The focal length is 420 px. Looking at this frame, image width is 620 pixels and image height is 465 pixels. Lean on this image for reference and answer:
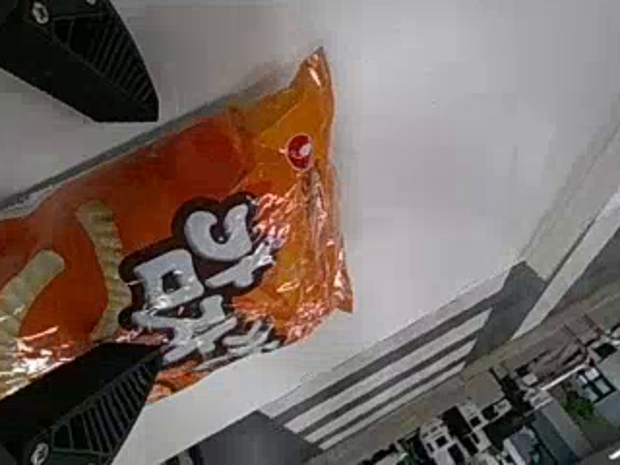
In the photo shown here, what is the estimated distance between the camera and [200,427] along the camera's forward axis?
516 mm

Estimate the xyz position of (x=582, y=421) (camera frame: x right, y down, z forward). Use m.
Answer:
(8.171, 5.680, 12.451)

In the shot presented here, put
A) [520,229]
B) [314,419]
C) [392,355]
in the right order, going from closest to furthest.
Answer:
[520,229] → [392,355] → [314,419]

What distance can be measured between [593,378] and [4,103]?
1606.5 centimetres

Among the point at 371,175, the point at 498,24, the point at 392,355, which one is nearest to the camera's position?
the point at 498,24

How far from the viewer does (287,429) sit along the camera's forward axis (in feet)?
13.019

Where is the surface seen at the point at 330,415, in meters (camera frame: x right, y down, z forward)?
(0.213, 1.911, 4.380)

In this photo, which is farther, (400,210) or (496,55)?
(400,210)

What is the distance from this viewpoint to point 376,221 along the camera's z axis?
35.1 cm

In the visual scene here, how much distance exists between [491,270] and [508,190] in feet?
0.615

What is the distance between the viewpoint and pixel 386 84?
9.53 inches

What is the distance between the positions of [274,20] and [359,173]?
12.7 centimetres

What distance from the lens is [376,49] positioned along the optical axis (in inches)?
8.70

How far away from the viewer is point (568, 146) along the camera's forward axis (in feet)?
1.339

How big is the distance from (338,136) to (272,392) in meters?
0.390

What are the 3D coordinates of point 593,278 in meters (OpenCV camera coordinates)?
(3.629, 0.584, 5.303)

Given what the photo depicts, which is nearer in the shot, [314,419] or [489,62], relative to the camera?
[489,62]

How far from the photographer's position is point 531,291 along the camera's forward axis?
4.239 metres

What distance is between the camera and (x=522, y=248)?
0.577 metres

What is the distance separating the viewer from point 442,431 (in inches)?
320.88

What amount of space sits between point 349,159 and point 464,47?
0.095 meters

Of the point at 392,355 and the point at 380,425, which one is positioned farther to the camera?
the point at 380,425

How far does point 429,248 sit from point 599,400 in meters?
15.632
